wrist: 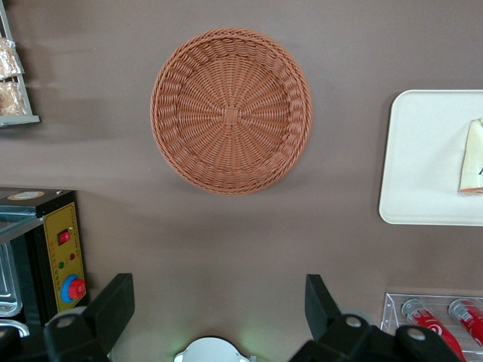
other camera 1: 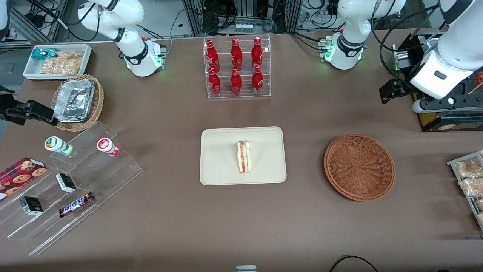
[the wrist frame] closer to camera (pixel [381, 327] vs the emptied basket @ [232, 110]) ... the emptied basket @ [232, 110]
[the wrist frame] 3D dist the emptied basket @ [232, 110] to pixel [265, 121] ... 67 mm
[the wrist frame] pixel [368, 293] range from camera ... 654 mm
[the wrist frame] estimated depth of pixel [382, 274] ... 640 mm
